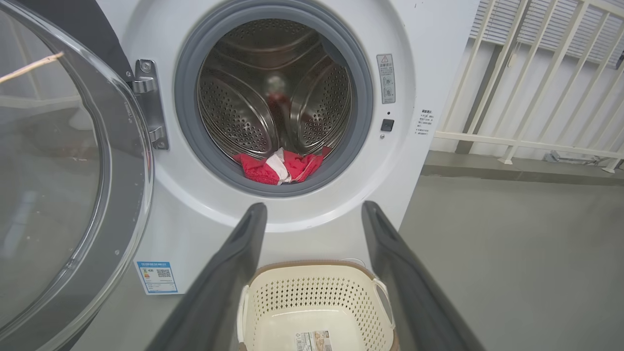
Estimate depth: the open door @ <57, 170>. 251 mm
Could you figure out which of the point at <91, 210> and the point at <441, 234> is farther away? The point at <441, 234>
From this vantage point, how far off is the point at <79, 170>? 268 mm
